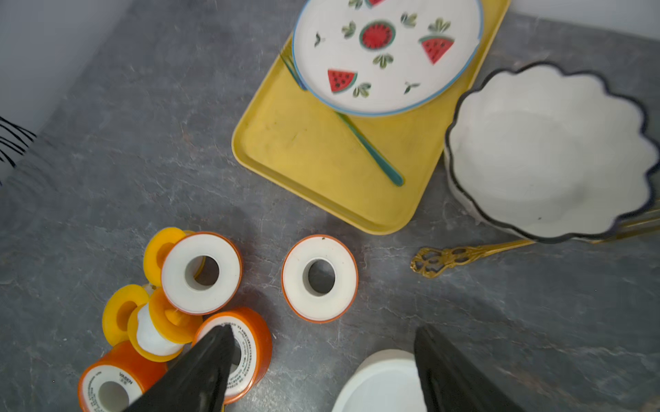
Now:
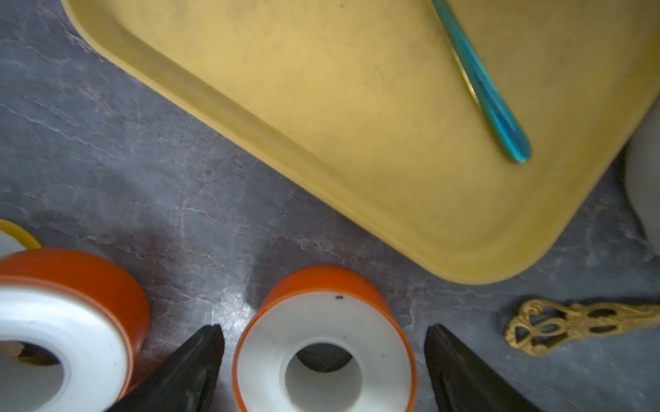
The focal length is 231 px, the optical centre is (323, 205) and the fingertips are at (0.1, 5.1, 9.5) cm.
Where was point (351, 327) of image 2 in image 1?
[328, 251]
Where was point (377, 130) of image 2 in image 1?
[340, 180]
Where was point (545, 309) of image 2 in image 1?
[431, 252]
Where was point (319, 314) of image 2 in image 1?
[315, 247]
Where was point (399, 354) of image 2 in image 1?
[350, 263]
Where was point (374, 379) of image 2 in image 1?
[340, 275]
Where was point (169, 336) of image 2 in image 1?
[251, 280]
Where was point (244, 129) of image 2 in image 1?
[288, 184]
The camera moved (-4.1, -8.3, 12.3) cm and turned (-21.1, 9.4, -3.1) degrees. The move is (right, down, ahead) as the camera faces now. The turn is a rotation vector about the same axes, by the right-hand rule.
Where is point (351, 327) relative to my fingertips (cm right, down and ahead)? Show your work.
In image 1: (328, 251)
Lens distortion: small
Without the rotation = (328, 251) rotated by (21.1, -9.4, 3.1) degrees = (289, 164)
Shift in y = 164 - 327 = -163 px
Pixels from centre = 164 - 205 = -41 px
Depth = (focal length * move down - pixels from centre * move ahead) / shift = (231 * (-8.3) - (-41) * 12.3) / (-163) = (-1917.3 - (-504.3)) / (-163) = -1413 / (-163) = 8.7 cm
Right of the camera ≈ 1.1 cm
Down from the camera ≈ 4.3 cm
Offset = (right, down, depth) - fingertips = (1.1, 4.3, 8.7) - (0.1, 5.1, 9.5) = (1.0, -0.8, -0.8) cm
Between the fingers? maybe
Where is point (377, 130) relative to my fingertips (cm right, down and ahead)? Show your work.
In image 1: (340, 180)
Lens distortion: small
Without the rotation = (340, 180) rotated by (21.1, -9.4, 3.1) degrees = (305, 86)
Shift in x = 305 - 377 = -72 px
Pixels from centre = 305 - 323 = -18 px
Depth = (focal length * move right - pixels from centre * move ahead) / shift = (231 * (-4.1) - (-18) * 12.3) / (-72) = (-947.1 - (-221.4)) / (-72) = -725.7 / (-72) = 10.1 cm
Right of the camera ≈ 2.4 cm
Down from the camera ≈ -3.0 cm
Offset = (right, down, depth) - fingertips = (2.4, -3.0, 10.1) - (0.1, 5.1, 9.5) = (2.3, -8.1, 0.6) cm
Between the fingers? no
